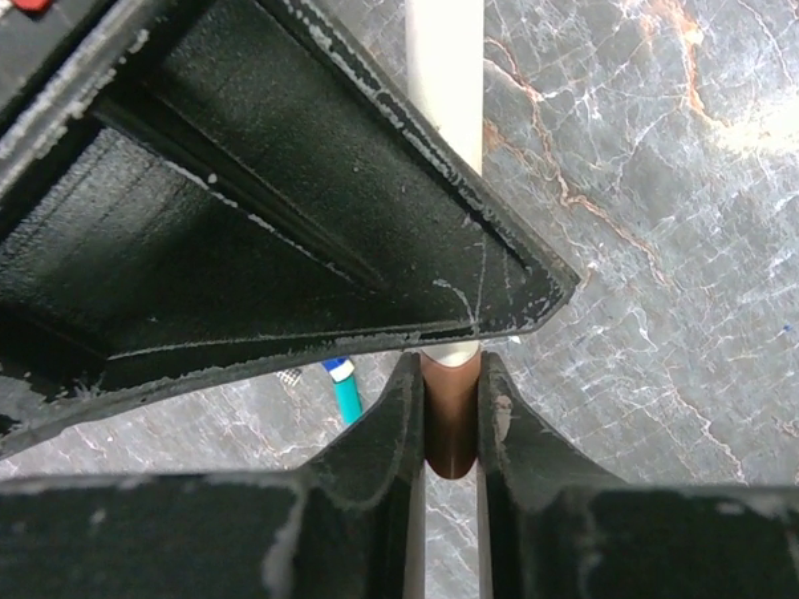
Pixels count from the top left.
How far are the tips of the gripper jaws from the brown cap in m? about 0.030 meters
